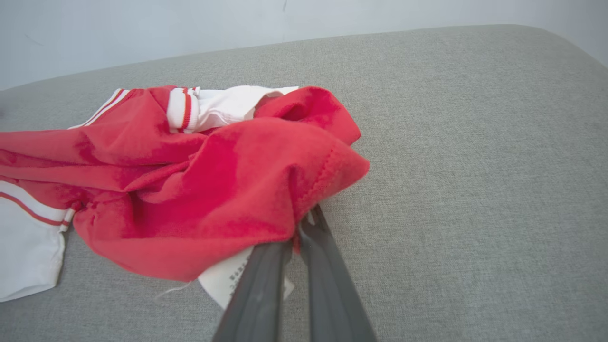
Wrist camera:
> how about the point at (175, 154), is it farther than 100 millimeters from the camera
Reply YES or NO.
YES
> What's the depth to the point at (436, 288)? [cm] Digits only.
13.9
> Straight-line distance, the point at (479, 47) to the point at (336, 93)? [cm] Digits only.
20.7
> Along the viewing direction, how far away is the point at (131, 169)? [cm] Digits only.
15.0
